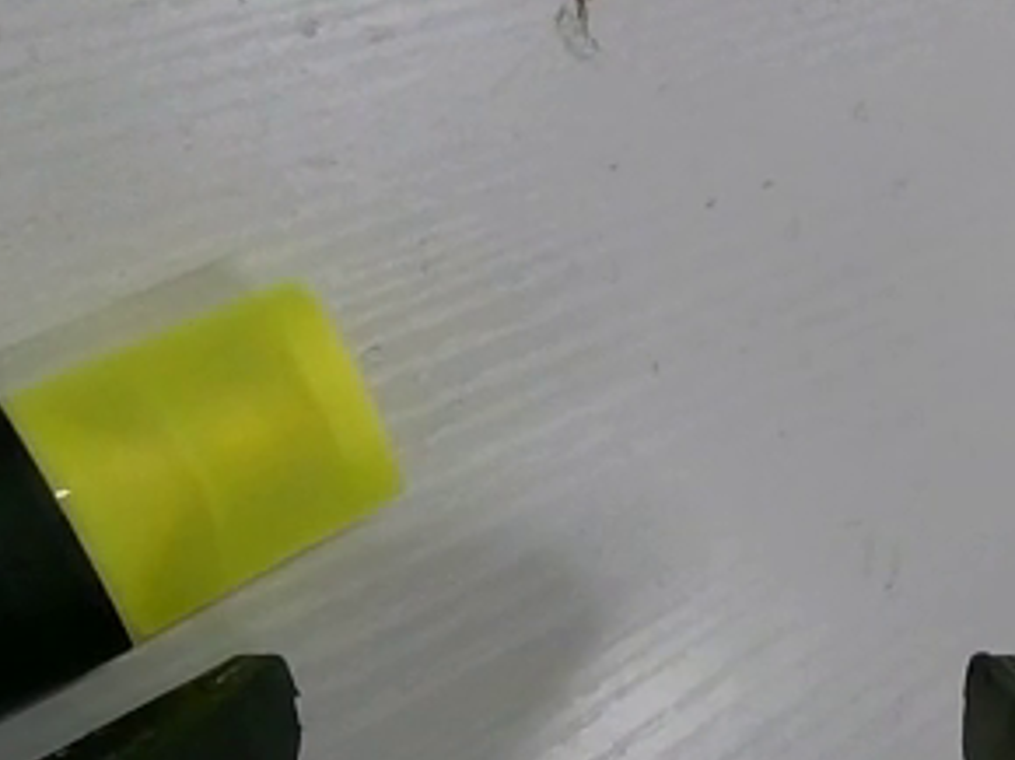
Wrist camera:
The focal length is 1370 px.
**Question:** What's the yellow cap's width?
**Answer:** ~1.2 inches

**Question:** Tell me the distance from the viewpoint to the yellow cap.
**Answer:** ~5.2 inches

